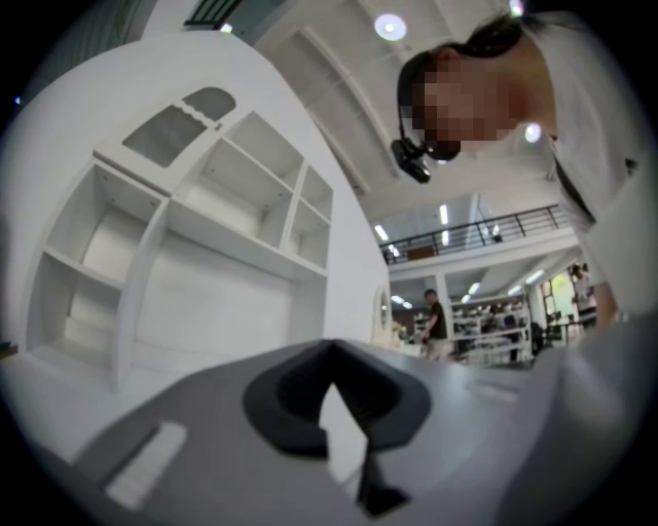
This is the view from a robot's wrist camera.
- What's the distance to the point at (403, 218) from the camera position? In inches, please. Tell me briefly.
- The point at (403, 218) is at a depth of 209.7 inches.
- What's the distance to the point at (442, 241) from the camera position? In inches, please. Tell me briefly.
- The point at (442, 241) is at a depth of 165.9 inches.
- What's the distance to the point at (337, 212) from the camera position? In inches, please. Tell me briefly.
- The point at (337, 212) is at a depth of 58.5 inches.
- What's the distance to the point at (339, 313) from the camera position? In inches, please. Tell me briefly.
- The point at (339, 313) is at a depth of 47.2 inches.
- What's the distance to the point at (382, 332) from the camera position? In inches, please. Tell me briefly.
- The point at (382, 332) is at a depth of 70.8 inches.
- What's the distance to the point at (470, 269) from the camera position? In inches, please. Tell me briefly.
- The point at (470, 269) is at a depth of 124.9 inches.
